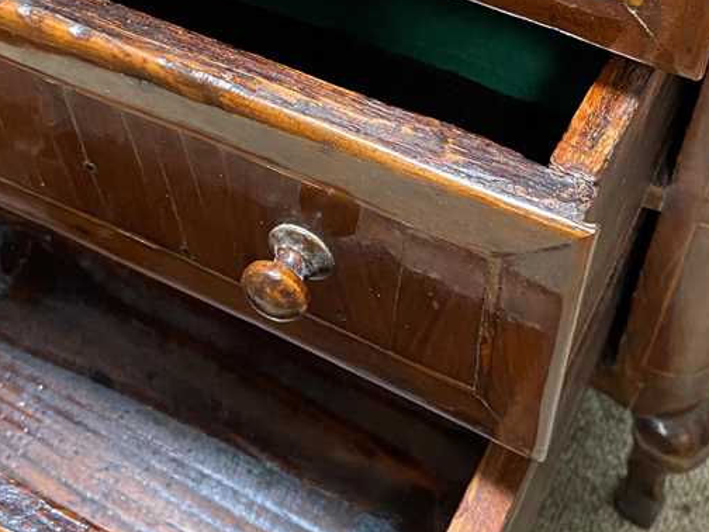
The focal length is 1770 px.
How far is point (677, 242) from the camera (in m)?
0.704
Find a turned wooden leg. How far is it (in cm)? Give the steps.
Pixel: (663, 459)
Endpoints: (621, 513), (708, 399)
Size in the image = sqrt((708 - 621)**2 + (513 - 399)**2) = 143 px
Physical size ~ 6.7 cm
Depth = focal length * physical size / size in the image = 1770 * 6.7 / 143 = 82.9 cm
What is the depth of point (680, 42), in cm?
59.1
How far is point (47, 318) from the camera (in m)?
0.834
